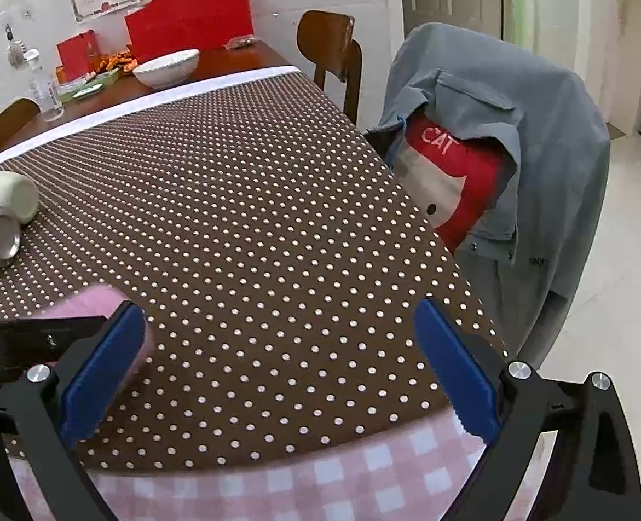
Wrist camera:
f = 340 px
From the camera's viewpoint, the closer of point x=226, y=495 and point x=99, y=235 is point x=226, y=495.
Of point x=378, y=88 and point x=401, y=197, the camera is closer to point x=401, y=197.
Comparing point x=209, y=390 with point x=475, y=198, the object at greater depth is point x=475, y=198.
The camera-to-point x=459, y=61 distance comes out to 47.4cm.
